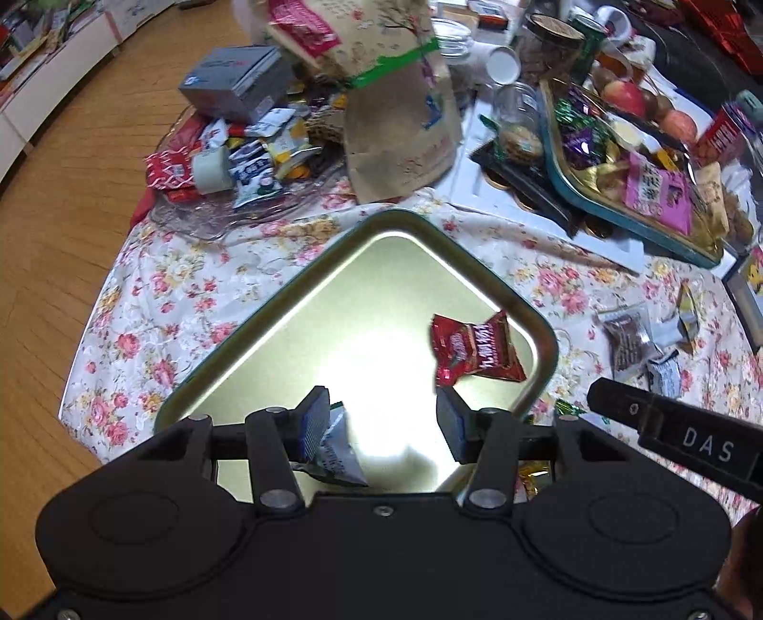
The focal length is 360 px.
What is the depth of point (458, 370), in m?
0.259
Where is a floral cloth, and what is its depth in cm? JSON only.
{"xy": [173, 298], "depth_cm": 29.7}
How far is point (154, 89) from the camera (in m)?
0.893
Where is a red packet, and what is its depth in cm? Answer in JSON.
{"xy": [480, 349], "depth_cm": 25.9}
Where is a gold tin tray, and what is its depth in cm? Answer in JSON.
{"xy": [348, 325], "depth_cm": 29.7}
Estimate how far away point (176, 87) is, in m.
0.882
